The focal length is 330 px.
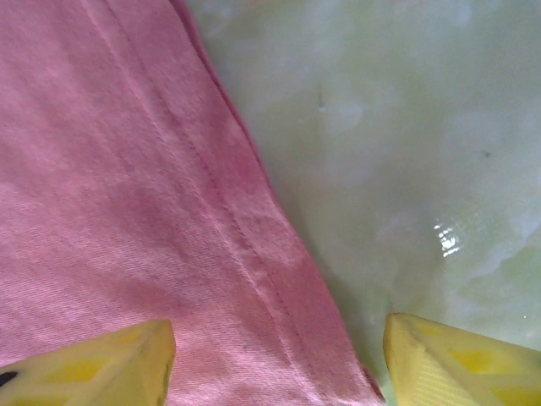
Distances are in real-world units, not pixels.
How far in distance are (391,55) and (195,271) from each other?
3.23 inches

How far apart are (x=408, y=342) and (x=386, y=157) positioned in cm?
4.7

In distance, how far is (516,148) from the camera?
3.31 inches

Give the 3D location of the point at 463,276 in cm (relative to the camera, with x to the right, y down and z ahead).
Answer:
(5.5, 2.1, 9.3)

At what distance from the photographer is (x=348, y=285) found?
3.85 inches

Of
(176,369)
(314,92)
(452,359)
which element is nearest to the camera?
(452,359)

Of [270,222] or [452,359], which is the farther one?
[270,222]

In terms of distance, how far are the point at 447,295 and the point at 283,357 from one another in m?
0.054

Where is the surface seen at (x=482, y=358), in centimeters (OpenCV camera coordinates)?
(4.6, 3.4, 7.1)

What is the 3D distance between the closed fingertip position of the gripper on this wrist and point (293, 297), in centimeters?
1.2

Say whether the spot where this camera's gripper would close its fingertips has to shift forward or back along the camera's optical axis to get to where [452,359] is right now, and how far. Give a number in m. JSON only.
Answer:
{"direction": "back", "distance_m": 0.027}

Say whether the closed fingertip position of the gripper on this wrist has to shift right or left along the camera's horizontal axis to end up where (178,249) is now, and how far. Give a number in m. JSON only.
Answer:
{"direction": "left", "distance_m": 0.031}

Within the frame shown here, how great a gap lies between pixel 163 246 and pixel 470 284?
0.300ft

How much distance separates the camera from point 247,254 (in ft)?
0.324

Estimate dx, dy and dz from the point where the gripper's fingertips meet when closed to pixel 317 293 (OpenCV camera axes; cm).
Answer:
(1.2, -0.9, 0.5)

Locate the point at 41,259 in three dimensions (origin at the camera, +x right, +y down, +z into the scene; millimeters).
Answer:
(-76, 18, 108)

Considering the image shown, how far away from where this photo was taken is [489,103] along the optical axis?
8.2 cm

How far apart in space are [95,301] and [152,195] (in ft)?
0.143

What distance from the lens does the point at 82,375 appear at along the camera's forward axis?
7.3 centimetres

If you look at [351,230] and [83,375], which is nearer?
[83,375]

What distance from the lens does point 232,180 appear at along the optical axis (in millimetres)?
94

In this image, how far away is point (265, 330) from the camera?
0.341 ft

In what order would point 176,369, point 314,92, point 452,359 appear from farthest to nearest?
1. point 176,369
2. point 314,92
3. point 452,359

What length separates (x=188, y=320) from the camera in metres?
0.107

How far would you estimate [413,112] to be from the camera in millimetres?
85

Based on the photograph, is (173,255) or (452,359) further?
(173,255)

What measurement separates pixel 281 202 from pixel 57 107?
71mm
